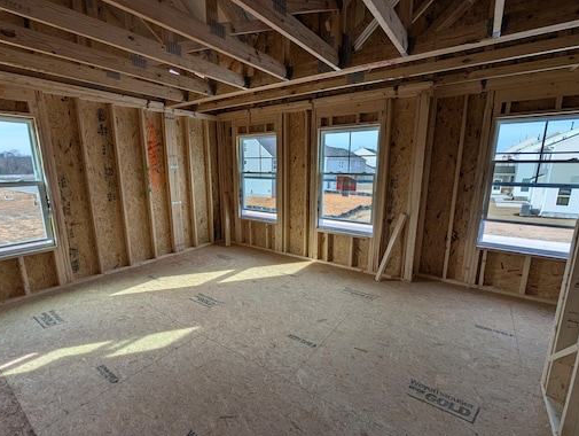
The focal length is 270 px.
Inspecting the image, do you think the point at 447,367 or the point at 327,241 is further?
the point at 327,241

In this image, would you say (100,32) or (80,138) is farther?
(80,138)

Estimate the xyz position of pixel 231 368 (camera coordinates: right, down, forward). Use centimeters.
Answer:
(-48, 123, 216)

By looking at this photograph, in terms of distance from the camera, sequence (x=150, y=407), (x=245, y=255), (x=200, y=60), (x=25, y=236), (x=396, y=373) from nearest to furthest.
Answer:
(x=150, y=407) < (x=396, y=373) < (x=200, y=60) < (x=25, y=236) < (x=245, y=255)

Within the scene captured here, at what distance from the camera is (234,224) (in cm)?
566

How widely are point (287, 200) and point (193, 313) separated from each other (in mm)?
2541

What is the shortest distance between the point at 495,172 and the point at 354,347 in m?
2.83

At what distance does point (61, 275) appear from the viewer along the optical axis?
3.57 m

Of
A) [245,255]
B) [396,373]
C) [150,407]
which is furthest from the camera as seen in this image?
[245,255]

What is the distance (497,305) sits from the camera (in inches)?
129

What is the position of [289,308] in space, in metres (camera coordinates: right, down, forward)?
(-0.01, 1.05, 3.11)

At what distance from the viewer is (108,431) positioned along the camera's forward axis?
5.34 ft

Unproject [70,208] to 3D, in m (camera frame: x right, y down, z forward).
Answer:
(-3.04, -0.13, 3.63)

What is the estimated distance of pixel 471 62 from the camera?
2611mm

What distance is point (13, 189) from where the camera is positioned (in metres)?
3.15

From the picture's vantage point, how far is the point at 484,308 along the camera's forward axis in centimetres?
321

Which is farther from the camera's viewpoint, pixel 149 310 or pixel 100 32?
pixel 149 310

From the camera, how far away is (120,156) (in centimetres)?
405

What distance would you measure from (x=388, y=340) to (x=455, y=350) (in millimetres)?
570

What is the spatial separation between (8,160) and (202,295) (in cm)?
281

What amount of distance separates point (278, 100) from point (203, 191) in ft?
7.56

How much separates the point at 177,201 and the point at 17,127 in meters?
2.27

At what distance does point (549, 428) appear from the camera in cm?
176
